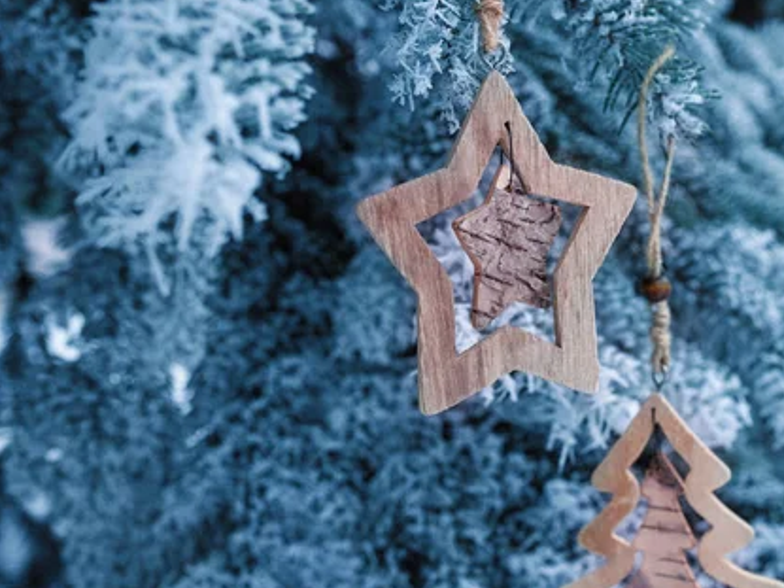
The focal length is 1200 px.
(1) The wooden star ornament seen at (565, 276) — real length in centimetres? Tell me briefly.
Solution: End to end, the wooden star ornament seen at (565, 276) spans about 8.5 centimeters.
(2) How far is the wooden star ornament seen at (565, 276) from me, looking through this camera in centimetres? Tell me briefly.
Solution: The depth of the wooden star ornament seen at (565, 276) is 34.0 centimeters.
